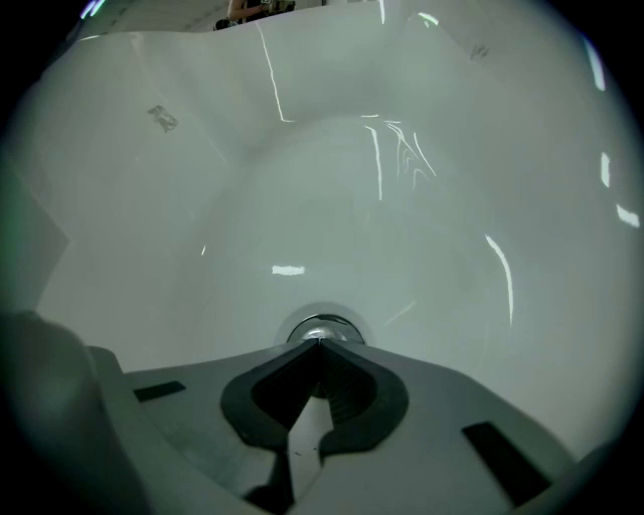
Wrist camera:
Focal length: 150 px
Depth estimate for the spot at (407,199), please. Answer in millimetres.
I'd say 275 millimetres.

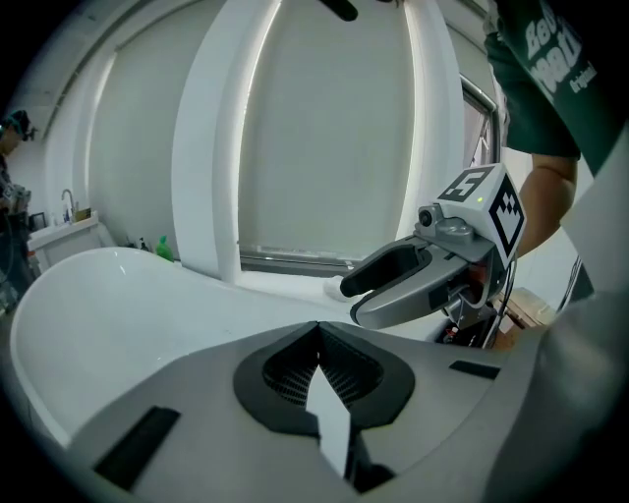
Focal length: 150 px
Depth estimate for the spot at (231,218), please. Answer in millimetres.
I'd say 567 millimetres.

